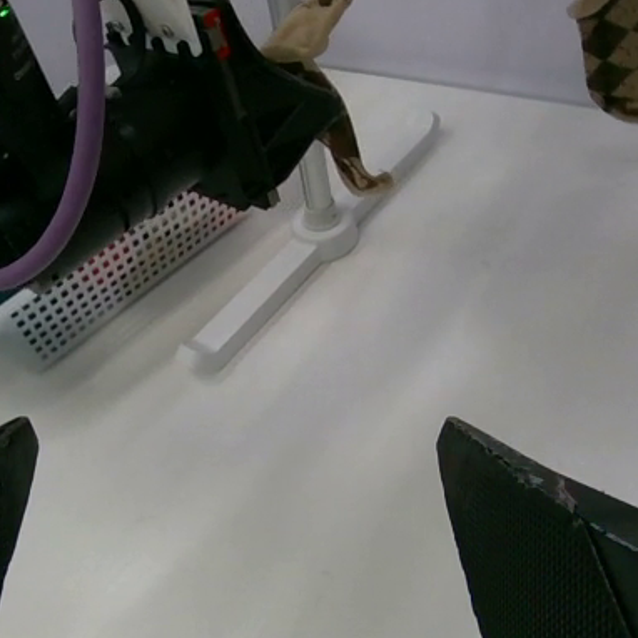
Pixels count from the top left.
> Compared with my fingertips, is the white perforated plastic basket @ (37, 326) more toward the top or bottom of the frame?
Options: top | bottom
top
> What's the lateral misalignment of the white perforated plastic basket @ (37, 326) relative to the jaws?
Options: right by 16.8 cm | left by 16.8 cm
left by 16.8 cm
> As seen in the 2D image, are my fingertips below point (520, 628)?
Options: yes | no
no
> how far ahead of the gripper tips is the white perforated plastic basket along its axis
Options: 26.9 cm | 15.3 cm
26.9 cm
